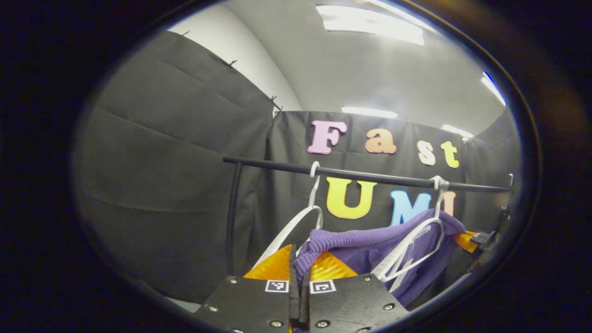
When you look at this picture and think about how far things are from the camera, which would you say is nearer, point 278,102 or point 382,91?
Answer:
Going with point 278,102.
how far behind point 389,89, depth-wise, is point 330,97? Report lengths in feet.
Answer:
by 2.1 ft
Report the depth value at point 379,239. Report lengths in feet.
Answer:
Roughly 0.4 ft.
Distance between point 349,104 and point 242,222 please
Report lengths in feet.
Answer:
approx 9.2 ft
